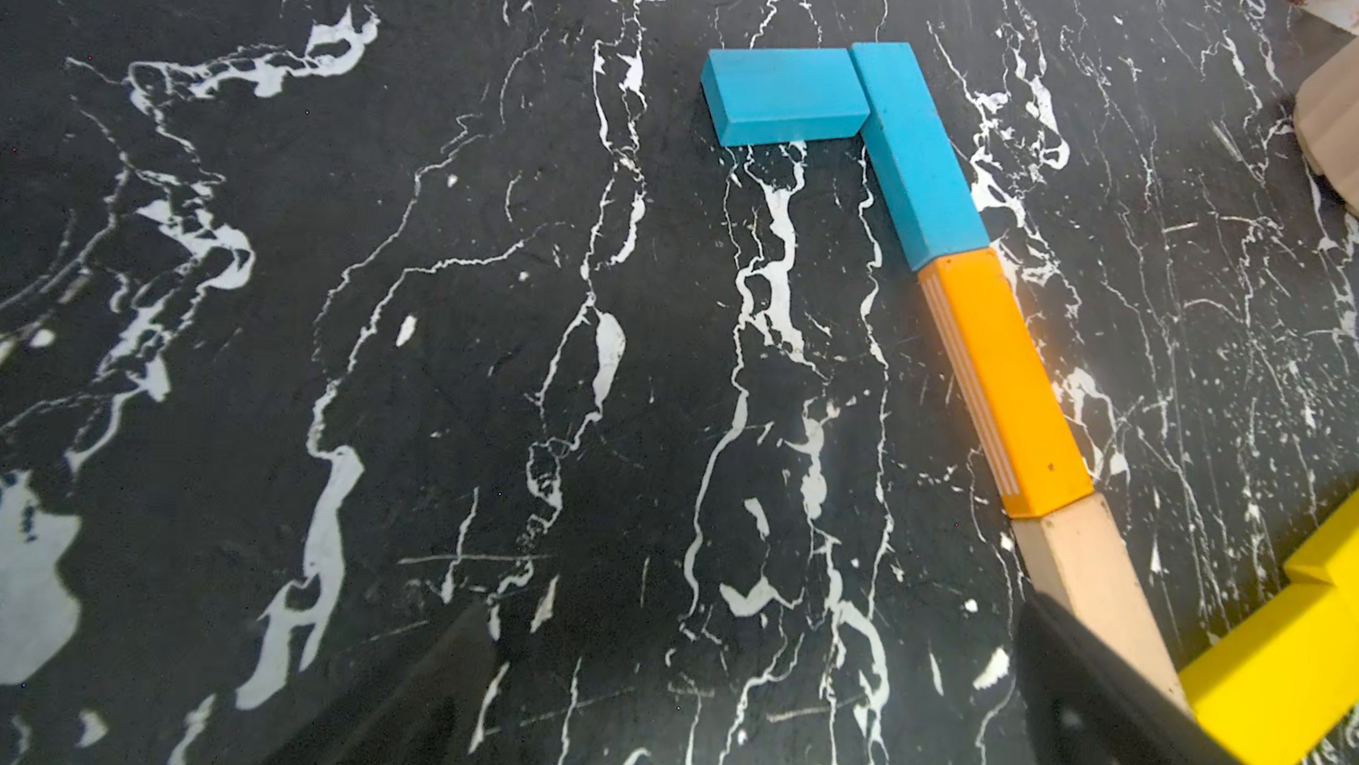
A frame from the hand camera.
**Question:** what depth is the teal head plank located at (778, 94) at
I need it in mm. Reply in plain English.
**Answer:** Around 200 mm.

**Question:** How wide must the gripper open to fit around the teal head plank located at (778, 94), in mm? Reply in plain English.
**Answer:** It's about 33 mm across.

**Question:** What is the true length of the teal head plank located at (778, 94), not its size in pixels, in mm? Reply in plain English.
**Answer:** 62 mm end to end.

